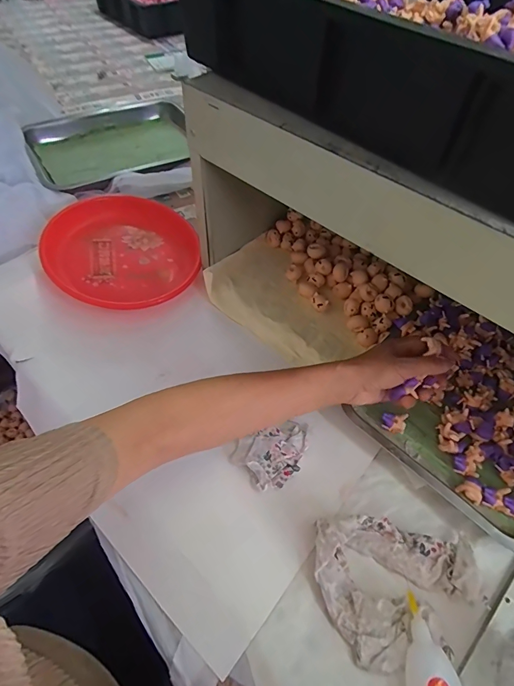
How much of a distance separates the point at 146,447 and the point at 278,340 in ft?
0.855

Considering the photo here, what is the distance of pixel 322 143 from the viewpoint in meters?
0.327

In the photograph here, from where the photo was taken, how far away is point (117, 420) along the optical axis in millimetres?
332

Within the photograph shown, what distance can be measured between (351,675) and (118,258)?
1.964 feet

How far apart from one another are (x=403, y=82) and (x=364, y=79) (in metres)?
0.046

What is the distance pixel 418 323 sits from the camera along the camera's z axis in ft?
1.757

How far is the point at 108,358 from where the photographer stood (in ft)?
1.771

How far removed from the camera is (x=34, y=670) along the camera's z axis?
329 millimetres

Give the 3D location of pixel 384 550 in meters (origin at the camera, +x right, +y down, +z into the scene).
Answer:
(0.133, 0.216, 0.387)

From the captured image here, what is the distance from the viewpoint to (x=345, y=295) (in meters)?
0.585

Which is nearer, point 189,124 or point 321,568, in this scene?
point 321,568

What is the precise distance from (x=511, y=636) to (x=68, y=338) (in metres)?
0.615

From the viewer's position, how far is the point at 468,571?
14.54 inches

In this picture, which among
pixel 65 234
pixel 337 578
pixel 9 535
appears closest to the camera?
pixel 9 535

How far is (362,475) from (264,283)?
0.316 m

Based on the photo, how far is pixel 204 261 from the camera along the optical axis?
1.897 feet

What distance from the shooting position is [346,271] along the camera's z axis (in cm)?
57.8

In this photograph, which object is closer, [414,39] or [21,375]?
[414,39]

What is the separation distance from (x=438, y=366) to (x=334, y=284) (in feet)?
0.718

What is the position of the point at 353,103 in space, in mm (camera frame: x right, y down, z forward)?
(92, -227, 354)

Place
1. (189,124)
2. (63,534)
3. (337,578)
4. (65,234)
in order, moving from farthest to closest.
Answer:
(65,234) > (189,124) > (337,578) > (63,534)

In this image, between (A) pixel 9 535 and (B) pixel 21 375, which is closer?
(A) pixel 9 535

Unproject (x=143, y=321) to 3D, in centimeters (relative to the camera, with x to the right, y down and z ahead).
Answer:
(-17.1, -3.2, 56.1)
